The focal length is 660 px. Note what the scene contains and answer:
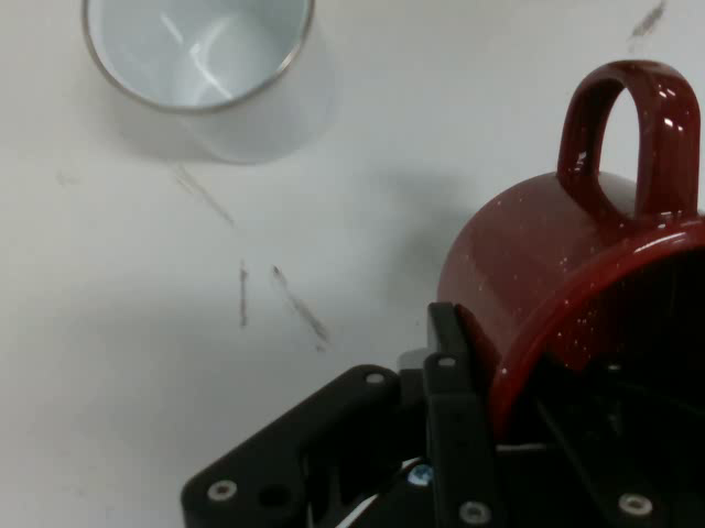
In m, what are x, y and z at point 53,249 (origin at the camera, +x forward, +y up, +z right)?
(0.335, 0.007, -0.149)

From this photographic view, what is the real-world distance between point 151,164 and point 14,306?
9.7cm

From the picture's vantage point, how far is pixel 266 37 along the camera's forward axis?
336 mm

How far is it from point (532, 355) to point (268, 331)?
0.196 m

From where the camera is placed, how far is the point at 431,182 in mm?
320

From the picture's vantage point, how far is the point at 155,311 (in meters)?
0.325

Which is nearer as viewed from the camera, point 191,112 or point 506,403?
point 506,403

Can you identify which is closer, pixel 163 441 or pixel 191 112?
pixel 191 112

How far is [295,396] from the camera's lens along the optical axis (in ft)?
1.017

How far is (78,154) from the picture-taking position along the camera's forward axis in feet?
1.116

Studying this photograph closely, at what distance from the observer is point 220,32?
337 millimetres

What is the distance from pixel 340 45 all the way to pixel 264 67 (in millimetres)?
40

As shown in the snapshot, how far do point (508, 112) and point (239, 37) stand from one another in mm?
139

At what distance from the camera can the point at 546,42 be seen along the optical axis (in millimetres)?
324

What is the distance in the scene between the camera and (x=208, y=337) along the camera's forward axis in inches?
12.60

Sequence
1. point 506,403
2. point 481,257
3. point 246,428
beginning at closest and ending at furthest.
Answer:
1. point 506,403
2. point 481,257
3. point 246,428

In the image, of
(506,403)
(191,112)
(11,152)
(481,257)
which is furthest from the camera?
(11,152)

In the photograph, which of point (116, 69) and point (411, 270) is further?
point (411, 270)

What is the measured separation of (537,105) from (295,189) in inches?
4.82

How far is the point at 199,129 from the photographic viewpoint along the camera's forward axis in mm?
279

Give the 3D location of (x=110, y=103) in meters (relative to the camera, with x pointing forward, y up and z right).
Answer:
(0.342, 0.081, -0.123)

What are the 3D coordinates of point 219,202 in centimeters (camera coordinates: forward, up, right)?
(32.9, 3.0, -6.6)

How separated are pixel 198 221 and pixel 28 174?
3.67 inches
